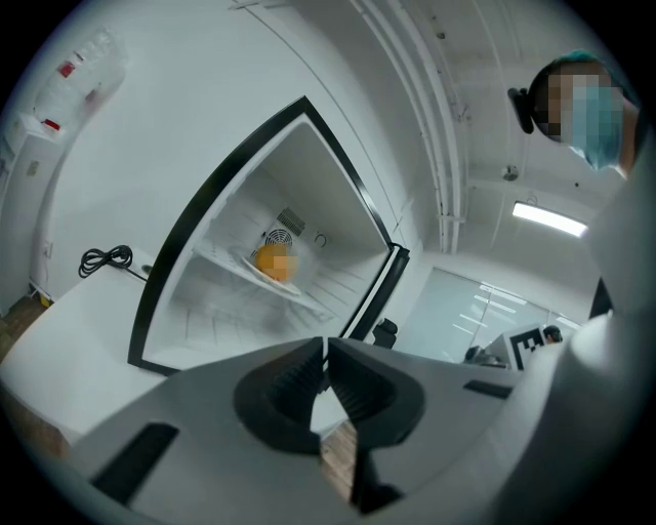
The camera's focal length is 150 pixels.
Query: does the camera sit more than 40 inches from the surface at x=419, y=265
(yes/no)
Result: yes
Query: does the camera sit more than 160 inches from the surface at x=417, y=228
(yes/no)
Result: no
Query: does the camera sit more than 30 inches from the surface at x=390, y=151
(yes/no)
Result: yes
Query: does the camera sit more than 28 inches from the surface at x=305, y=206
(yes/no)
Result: no
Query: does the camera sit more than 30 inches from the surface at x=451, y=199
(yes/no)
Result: yes
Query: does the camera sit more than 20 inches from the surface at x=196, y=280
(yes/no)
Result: no
